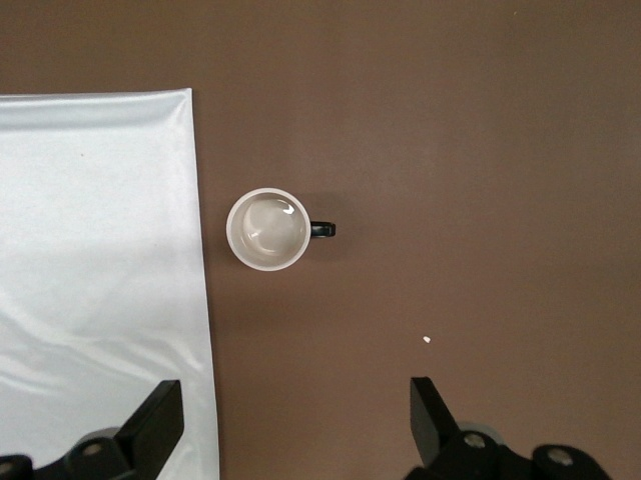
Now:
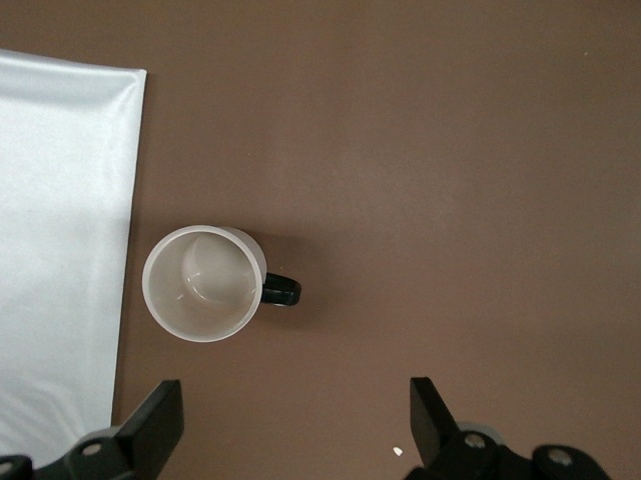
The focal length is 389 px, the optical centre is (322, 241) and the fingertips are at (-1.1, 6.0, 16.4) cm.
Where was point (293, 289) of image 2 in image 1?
[330, 225]
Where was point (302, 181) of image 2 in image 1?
[320, 149]
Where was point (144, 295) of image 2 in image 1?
[230, 243]
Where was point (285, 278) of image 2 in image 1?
[322, 222]
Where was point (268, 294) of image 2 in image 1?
[314, 231]
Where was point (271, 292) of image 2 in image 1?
[316, 229]
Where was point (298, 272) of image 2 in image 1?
[330, 216]
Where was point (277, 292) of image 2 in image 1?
[320, 228]
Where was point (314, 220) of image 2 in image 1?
[335, 176]
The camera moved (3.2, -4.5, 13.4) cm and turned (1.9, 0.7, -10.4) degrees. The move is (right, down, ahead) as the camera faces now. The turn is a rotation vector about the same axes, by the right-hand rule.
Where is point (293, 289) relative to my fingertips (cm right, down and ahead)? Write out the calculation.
In image 1: (330, 225)
Lens distortion: small
Without the rotation = (330, 225) rotated by (-1.9, -0.7, 10.4) degrees = (327, 239)
Parallax in y = 239 - 289 = -50 px
Pixels from centre = 239 - 241 = -2 px
Depth = (focal length * move down - pixels from centre * move ahead) / parallax = (389 * (-4.5) - (-2) * 13.4) / (-50) = (-1750.5 - (-26.8)) / (-50) = -1723.7 / (-50) = 34.5 cm
Right of the camera = (x - centre x) * depth / focal length = (293 - 322) * 34.5 / 389 = -2.6 cm
Down from the camera = (y - centre y) * depth / focal length = (289 - 241) * 34.5 / 389 = 4.3 cm
From the fingertips = (right, down, depth) - fingertips = (-2.6, 4.3, 34.5) - (-1.1, 6.0, 16.4) = (-1.5, -1.7, 18.1) cm
Between the fingers? no
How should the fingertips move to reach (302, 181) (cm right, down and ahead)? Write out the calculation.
In image 1: (320, 149)
Lens distortion: small
Without the rotation = (320, 149) rotated by (-1.9, -0.7, 10.4) degrees = (331, 163)
Parallax in x = 331 - 302 = 29 px
Pixels from centre = 331 - 322 = 9 px
Depth = (focal length * move right - pixels from centre * move ahead) / parallax = (389 * 3.2 - 9 * 13.4) / 29 = (1244.8 - 120.6) / 29 = 1124.2 / 29 = 38.8 cm
Right of the camera = (x - centre x) * depth / focal length = (302 - 322) * 38.8 / 389 = -2.0 cm
Down from the camera = (y - centre y) * depth / focal length = (181 - 241) * 38.8 / 389 = -6.0 cm
From the fingertips = (right, down, depth) - fingertips = (-2.0, -6.0, 38.8) - (-1.1, 6.0, 16.4) = (-0.9, -12.0, 22.4) cm
Between the fingers? no
